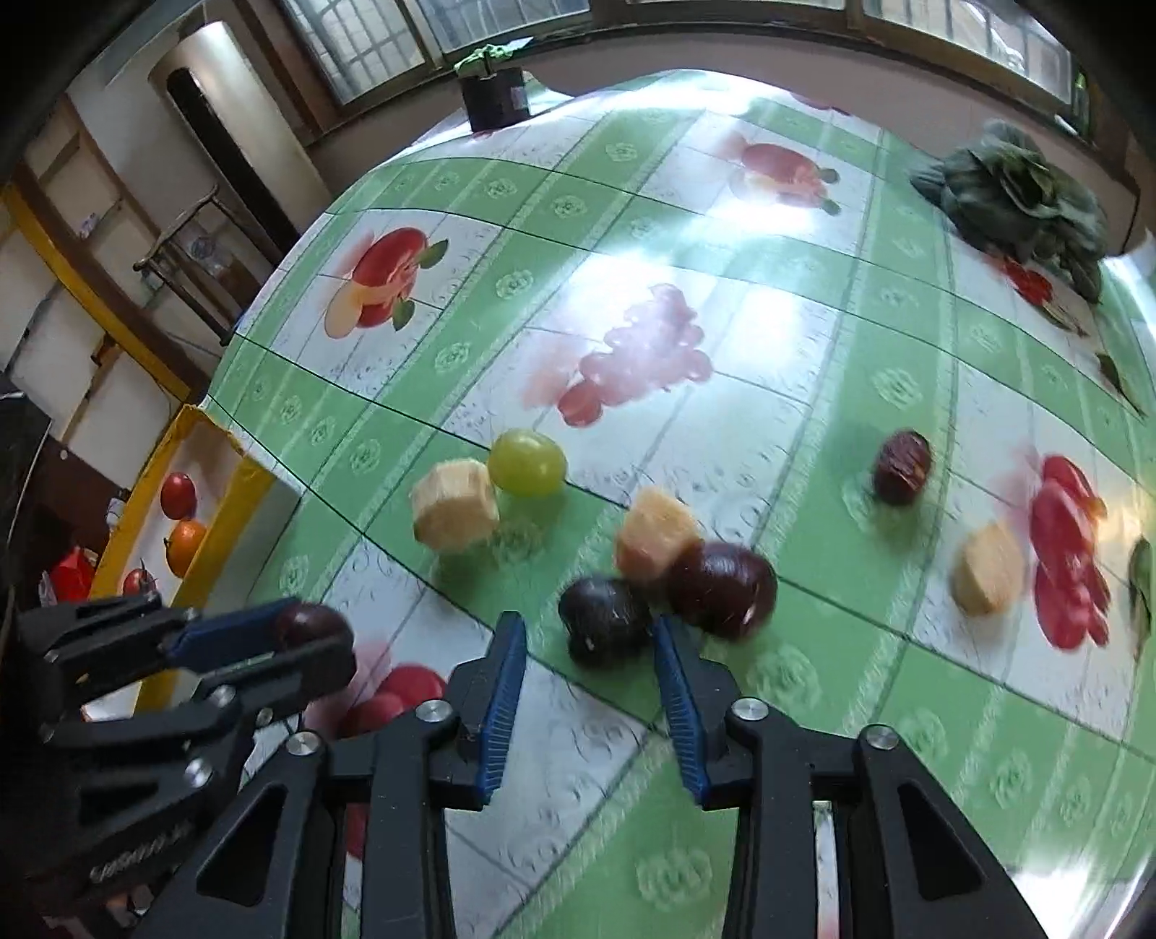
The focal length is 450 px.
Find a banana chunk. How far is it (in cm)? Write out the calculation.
Position in the image: (654, 542)
Edges: (615, 567), (681, 502)
Span in the image = √((681 − 615)² + (567 − 502)²) = 93 px
Physical span ≈ 2.6 cm
Depth = focal length × physical span / span in the image = 450 × 2.6 / 93 = 12.6 cm
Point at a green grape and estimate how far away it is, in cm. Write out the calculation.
Position in the image: (526, 463)
Edges: (488, 456), (567, 472)
Span in the image = √((567 − 488)² + (472 − 456)²) = 81 px
Physical span ≈ 2.8 cm
Depth = focal length × physical span / span in the image = 450 × 2.8 / 81 = 15.6 cm
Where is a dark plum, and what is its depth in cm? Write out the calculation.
Position in the image: (604, 629)
Edges: (597, 573), (614, 667)
Span in the image = √((614 − 597)² + (667 − 573)²) = 96 px
Physical span ≈ 2.7 cm
Depth = focal length × physical span / span in the image = 450 × 2.7 / 96 = 12.7 cm
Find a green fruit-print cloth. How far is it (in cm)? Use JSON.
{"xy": [831, 362], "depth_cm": 15.8}
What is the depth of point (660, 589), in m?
0.124
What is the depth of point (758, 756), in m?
0.063
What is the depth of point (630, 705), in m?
0.125
